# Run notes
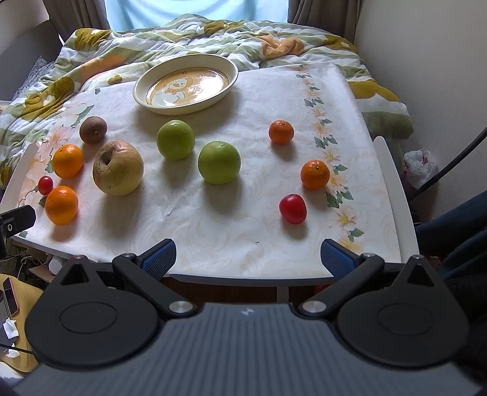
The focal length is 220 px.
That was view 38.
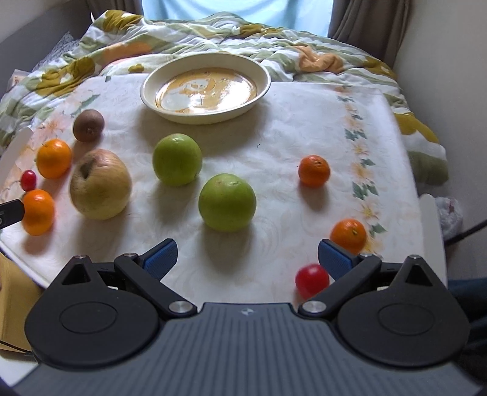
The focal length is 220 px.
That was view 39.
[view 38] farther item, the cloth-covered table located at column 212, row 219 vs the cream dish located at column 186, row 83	The cream dish
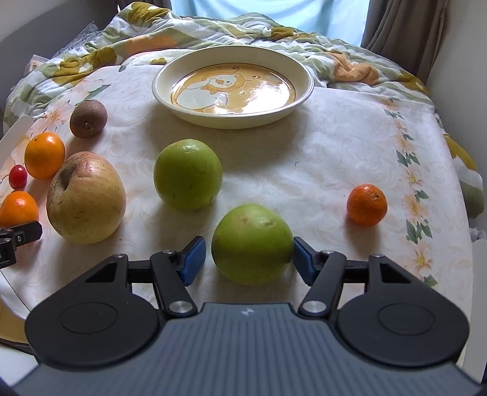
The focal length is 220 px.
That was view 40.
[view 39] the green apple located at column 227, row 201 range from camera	7.4 inches
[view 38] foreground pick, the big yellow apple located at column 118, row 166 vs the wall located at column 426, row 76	The big yellow apple
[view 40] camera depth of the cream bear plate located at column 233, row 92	10.6 inches
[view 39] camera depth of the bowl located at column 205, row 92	13.0 inches
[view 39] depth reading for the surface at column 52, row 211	7.6 inches
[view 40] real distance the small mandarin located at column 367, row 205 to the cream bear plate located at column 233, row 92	8.1 inches
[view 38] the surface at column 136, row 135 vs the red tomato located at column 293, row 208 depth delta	3.5 inches
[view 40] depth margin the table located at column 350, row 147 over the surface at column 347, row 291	3.7 inches
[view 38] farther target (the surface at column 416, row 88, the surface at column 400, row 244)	The surface at column 416, row 88
